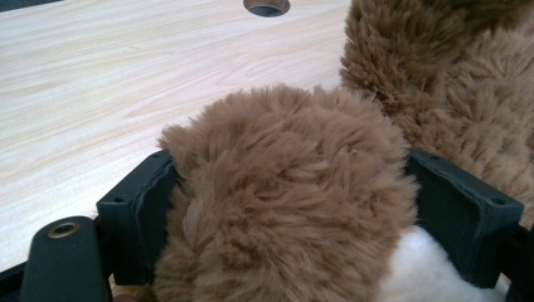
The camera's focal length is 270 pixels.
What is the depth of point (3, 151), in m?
0.179
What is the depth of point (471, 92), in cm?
10.2
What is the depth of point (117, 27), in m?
0.253
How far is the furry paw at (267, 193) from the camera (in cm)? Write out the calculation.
Real size ~ 7.6 cm
Opposite edges: (173, 193), (416, 193)
Size in the image = 416 - 173 = 243 px
Depth = focal length * real size / size in the image = 270 * 7.6 / 243 = 8.4 cm
